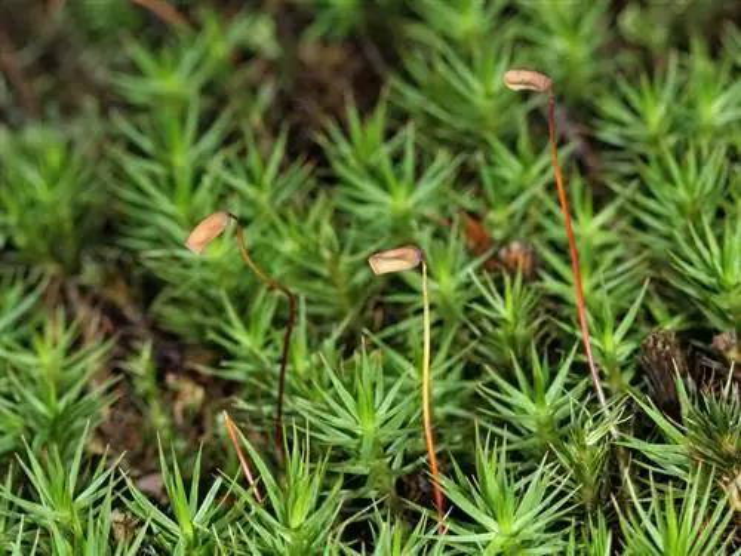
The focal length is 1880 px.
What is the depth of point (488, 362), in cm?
20.3
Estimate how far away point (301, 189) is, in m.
0.226
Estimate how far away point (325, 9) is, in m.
0.248
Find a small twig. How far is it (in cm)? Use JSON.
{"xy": [240, 455], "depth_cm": 19.5}
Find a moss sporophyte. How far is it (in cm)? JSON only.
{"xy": [200, 243], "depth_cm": 18.9}
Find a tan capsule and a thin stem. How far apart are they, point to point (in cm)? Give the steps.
Tan capsule: at (396, 260), depth ≈ 18.8 cm
Thin stem: at (581, 288), depth ≈ 20.2 cm
Offset across the image ≈ 2.0 cm
Depth offset = 20.2 - 18.8 = 1.4 cm
Distance = sqrt(offset across the image^2 + depth offset^2) = sqrt(2.0^2 + 1.4^2) = 2.4 cm
